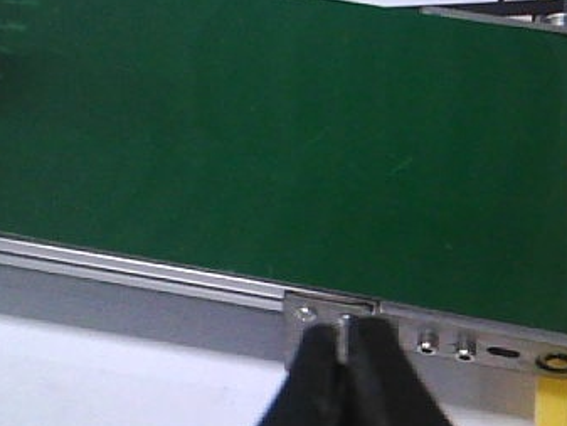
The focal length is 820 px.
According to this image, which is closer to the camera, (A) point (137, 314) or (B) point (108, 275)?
(B) point (108, 275)

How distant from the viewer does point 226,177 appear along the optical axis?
1.071ft

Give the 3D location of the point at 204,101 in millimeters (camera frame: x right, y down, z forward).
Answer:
(-33, -47, 347)

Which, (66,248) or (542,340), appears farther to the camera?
(66,248)

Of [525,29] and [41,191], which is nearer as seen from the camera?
[41,191]

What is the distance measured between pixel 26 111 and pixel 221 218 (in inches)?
3.80

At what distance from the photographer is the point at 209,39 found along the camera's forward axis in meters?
0.36

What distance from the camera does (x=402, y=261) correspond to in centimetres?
30.4

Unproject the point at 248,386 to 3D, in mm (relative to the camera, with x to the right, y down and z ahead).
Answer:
(-14, 73, 355)

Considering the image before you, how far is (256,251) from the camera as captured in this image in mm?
308

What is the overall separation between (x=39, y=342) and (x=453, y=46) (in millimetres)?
221

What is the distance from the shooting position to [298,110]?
344 millimetres

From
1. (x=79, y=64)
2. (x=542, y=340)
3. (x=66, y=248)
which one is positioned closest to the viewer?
(x=542, y=340)

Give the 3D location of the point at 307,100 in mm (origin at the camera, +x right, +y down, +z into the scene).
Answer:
(10, -48, 347)

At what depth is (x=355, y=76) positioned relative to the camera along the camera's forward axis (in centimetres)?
35.3

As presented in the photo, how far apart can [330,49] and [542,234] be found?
0.12m

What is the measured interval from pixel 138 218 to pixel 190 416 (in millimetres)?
89

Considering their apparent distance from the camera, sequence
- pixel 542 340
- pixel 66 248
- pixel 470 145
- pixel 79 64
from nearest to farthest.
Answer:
pixel 542 340
pixel 66 248
pixel 470 145
pixel 79 64

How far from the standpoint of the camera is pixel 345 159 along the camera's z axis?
0.33 metres

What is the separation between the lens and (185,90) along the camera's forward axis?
13.79 inches

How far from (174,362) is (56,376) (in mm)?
48

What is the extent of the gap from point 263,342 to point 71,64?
0.14m

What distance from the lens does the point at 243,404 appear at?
0.35 meters
